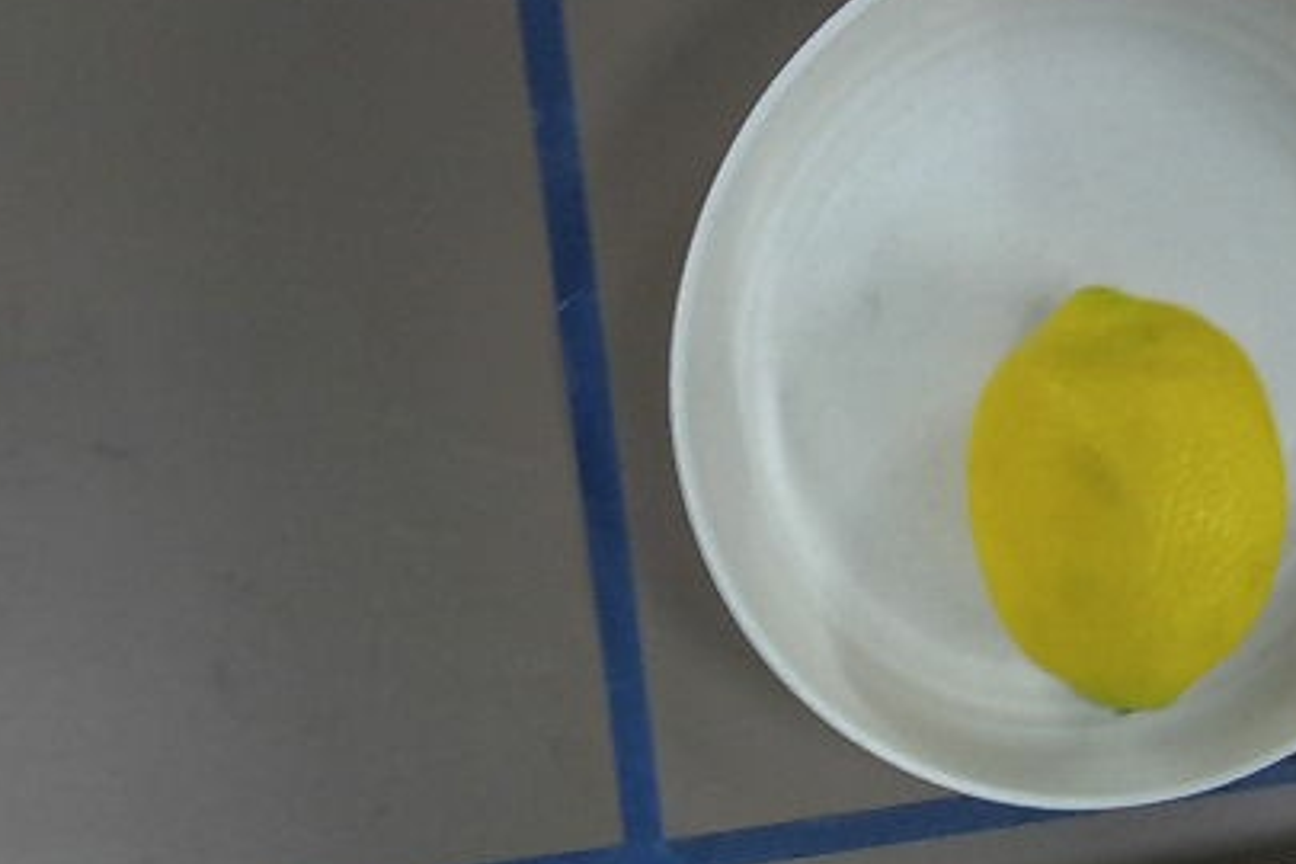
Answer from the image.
(1) Is a small cleared corner of the counter enough for the bowl near (1160,100) if it's enough for the lemon?
Solution: No
(2) If someone subtracted the length of the lemon from the length of the bowl near (1160,100) and got a positive number, did they make an error?
Solution: No
